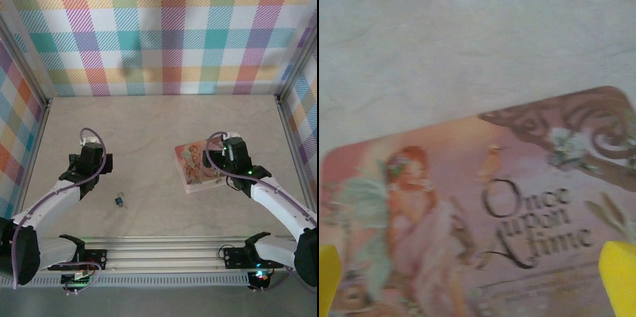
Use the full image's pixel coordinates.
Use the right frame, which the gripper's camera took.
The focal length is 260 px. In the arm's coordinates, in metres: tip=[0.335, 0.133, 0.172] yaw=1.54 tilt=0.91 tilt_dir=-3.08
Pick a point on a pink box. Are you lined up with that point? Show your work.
Pink box: at (474, 218)
Where the gripper would land, going straight down: (482, 267)
Offset right in the picture ≈ -0.005 m
Offset up in the picture ≈ 0.030 m
Picture right, in the arm's axes = (cos(yaw), sin(yaw)) = (cos(1.54), sin(1.54)) = (0.031, 1.000)
Picture up, in the arm's axes = (-sin(yaw), cos(yaw)) = (-1.000, 0.031)
Move = offset right × picture right + offset up × picture up = -0.005 × (0.031, 1.000) + 0.030 × (-1.000, 0.031) = (-0.030, -0.004) m
Goal = tip + move = (0.335, 0.133) + (-0.030, -0.004) = (0.305, 0.129) m
Distance to move = √((-0.030)² + (-0.004)²) = 0.030 m
Lined up (within 0.02 m)? 0.030 ≥ 0.02, so no
